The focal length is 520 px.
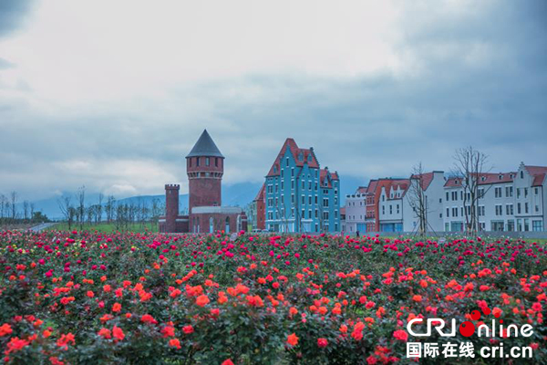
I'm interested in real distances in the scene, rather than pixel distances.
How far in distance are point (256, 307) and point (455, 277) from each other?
29.5 ft

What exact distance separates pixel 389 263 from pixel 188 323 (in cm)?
926

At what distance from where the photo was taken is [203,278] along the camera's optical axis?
10.1 meters

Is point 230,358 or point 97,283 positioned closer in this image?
point 230,358

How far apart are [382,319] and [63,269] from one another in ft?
26.4

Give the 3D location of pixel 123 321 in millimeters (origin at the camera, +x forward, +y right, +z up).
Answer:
(6535, -1882, -1745)

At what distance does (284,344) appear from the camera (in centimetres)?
605

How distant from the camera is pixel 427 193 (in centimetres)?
7850

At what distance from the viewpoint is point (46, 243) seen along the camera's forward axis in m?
16.8

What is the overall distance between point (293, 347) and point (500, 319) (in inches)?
106

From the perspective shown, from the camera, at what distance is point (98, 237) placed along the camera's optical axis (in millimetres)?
19828

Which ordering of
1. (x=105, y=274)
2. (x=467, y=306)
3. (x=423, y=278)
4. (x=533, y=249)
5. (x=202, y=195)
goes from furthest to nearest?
(x=202, y=195)
(x=533, y=249)
(x=105, y=274)
(x=423, y=278)
(x=467, y=306)

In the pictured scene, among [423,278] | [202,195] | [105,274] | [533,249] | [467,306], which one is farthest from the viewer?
[202,195]

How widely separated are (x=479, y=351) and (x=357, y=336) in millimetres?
1552

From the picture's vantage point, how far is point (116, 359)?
571 centimetres

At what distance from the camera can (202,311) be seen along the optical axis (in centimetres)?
603

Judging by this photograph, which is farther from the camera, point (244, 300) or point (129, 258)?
point (129, 258)

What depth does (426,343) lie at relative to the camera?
20.7 ft

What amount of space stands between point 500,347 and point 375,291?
3.36 meters

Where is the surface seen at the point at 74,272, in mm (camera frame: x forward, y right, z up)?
(10922, -4178, -1884)

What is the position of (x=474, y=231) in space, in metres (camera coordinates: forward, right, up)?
(31.48, 12.16, -2.95)

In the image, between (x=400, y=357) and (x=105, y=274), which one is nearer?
(x=400, y=357)

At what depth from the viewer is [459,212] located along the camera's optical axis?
76.1 meters
